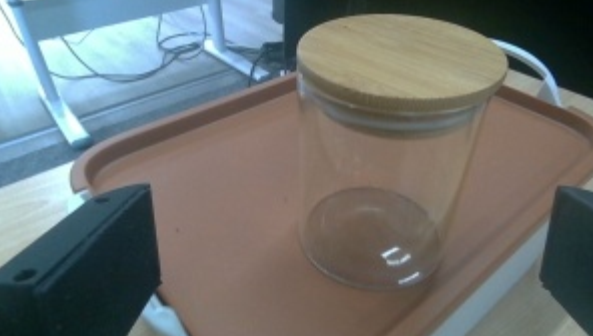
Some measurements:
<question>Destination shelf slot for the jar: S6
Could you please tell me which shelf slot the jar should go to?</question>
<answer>Shelf slot S6</answer>
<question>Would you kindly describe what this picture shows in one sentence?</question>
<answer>A clear, empty-looking glass jar with a round wooden lid stands on a reddish-brown tray between two black gripper fingers, with a desk leg and cables in the background.</answer>
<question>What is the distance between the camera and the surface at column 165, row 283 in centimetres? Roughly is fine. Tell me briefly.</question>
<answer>17 cm or so.</answer>
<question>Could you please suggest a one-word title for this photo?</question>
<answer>Jar</answer>
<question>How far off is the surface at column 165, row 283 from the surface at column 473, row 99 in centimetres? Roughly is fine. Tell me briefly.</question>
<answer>I get 13 cm.</answer>
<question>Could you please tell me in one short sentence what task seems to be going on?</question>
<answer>A gripper appears to be reaching toward a lidded glass jar, perhaps to pick it up.</answer>
